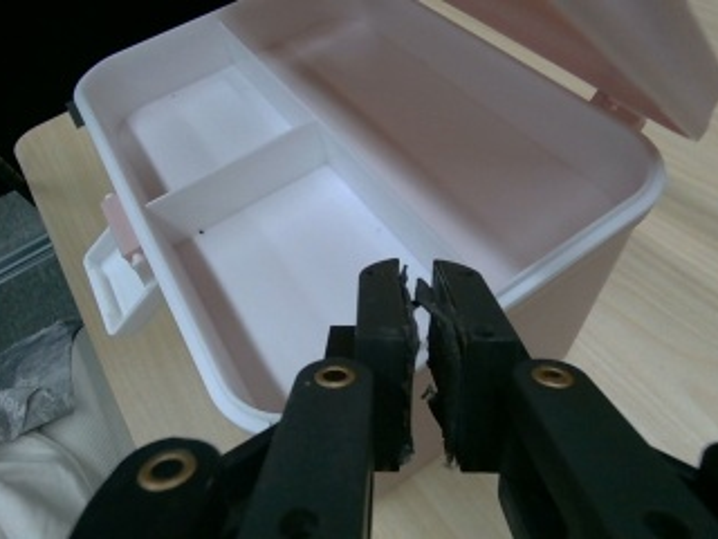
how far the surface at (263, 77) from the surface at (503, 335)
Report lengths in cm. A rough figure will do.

Taking depth into account, the surface at (263, 77) and the surface at (503, 335) are 20 cm apart.

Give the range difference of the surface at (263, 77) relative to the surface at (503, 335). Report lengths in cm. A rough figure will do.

Subtracting the depth of the surface at (503, 335) from that of the surface at (263, 77) gives 16 cm.

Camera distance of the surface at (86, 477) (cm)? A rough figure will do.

The camera sees the surface at (86, 477) at a depth of 32 cm.

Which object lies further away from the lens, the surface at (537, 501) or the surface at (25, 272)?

Between the surface at (25, 272) and the surface at (537, 501), the one that lies farther from the camera is the surface at (25, 272).

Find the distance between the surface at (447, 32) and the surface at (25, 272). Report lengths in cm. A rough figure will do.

Measured point to point, the surface at (447, 32) and the surface at (25, 272) are 129 cm apart.

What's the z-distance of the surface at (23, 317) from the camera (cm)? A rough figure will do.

In this image, the depth of the surface at (23, 317) is roughly 111 cm.

